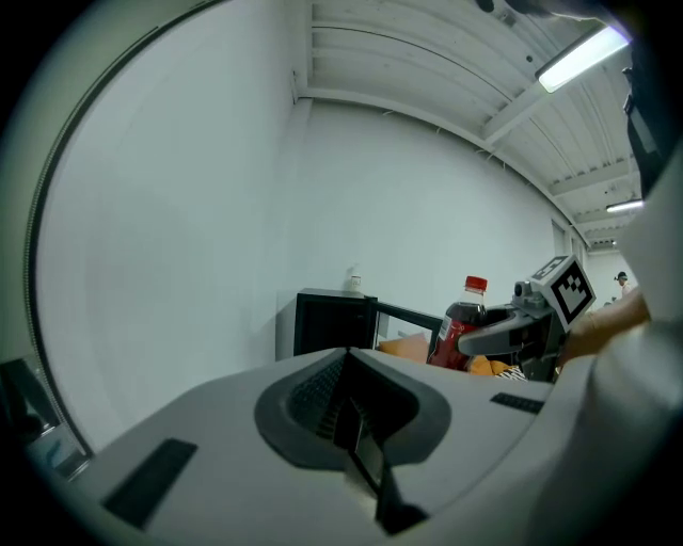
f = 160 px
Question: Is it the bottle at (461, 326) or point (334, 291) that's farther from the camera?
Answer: point (334, 291)

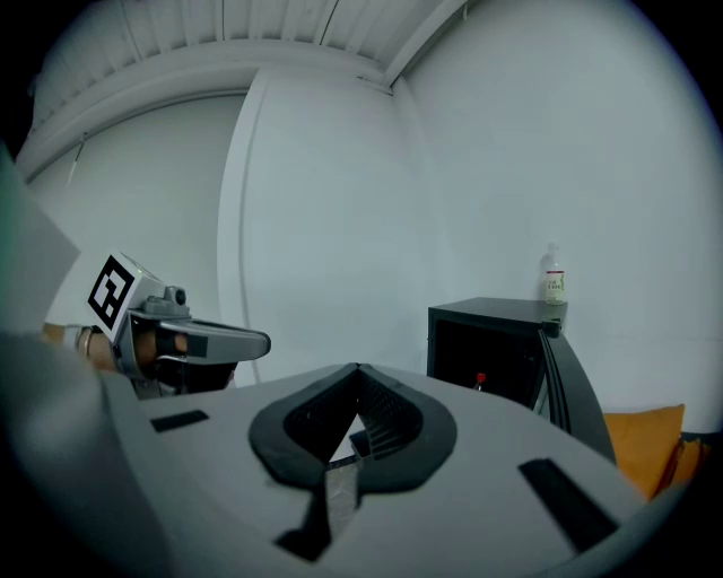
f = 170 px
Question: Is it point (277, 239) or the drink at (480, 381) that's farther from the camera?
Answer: point (277, 239)

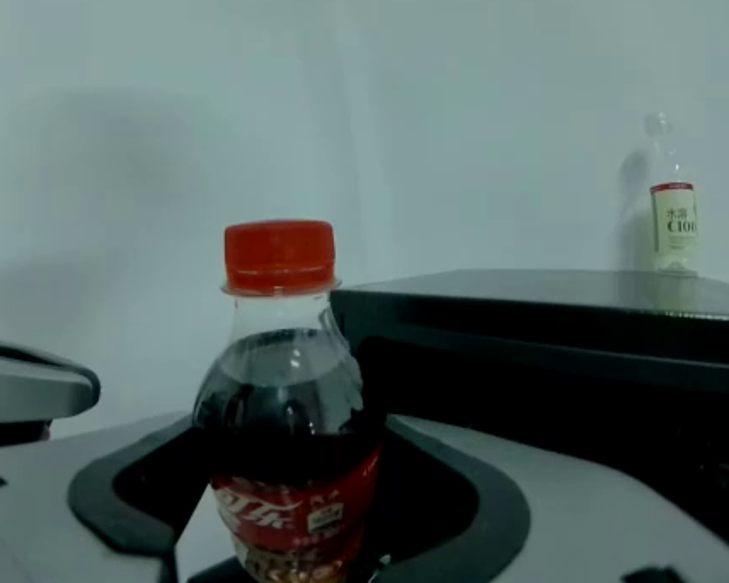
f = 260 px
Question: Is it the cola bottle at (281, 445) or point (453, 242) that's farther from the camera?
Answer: point (453, 242)

